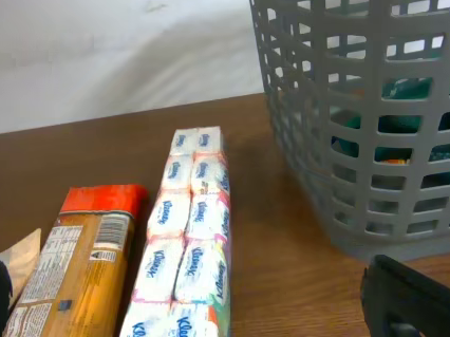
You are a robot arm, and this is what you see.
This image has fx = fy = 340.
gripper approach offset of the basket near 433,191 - 0.120 metres
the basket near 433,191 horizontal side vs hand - right
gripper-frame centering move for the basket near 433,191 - right 0.156 metres and down 0.047 metres
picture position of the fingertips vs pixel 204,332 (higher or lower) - higher
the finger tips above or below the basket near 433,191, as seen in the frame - below
